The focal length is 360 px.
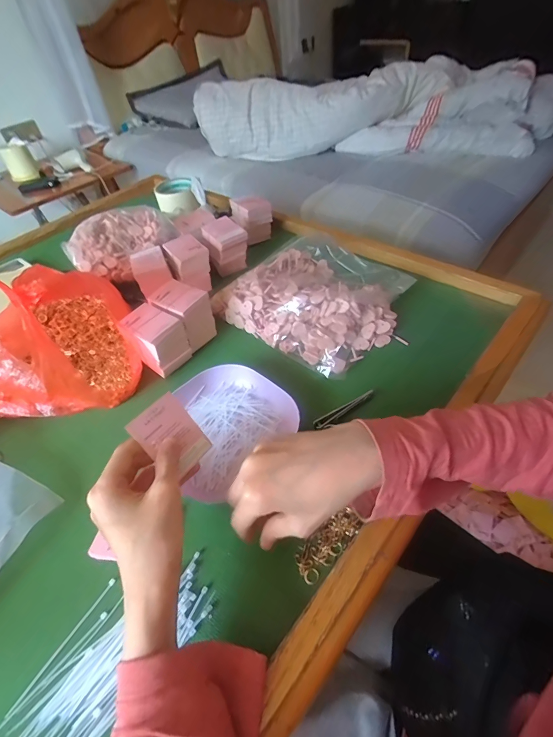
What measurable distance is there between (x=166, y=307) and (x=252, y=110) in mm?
1096

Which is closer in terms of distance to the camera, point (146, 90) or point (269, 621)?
point (269, 621)

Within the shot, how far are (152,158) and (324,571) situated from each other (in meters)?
1.662

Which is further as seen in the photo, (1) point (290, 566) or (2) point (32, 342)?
(2) point (32, 342)

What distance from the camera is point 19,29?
138.6cm

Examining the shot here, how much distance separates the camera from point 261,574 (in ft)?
0.994

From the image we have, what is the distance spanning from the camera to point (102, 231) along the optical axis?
0.560 m

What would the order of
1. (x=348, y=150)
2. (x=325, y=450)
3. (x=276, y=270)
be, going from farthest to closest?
(x=348, y=150) → (x=276, y=270) → (x=325, y=450)

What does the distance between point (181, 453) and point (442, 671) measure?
12.06 inches

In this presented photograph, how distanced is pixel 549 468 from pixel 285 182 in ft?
3.927

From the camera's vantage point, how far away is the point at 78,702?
0.255 m

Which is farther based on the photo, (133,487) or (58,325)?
(58,325)

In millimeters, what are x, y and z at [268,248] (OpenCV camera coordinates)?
(-16, -259, 780)

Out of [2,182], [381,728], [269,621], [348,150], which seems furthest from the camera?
[2,182]

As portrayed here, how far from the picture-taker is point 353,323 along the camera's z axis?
457 millimetres

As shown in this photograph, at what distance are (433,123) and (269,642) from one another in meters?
1.447

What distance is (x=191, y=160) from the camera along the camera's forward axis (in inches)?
55.19

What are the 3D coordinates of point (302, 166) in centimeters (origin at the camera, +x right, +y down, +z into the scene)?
(9.1, -69.7, 124.9)

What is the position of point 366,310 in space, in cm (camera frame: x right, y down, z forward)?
(11.5, -7.4, 46.5)

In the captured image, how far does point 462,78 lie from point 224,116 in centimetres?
82.3

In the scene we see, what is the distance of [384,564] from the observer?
0.936ft

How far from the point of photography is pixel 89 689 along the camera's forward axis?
259mm

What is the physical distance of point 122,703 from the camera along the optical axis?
198 mm
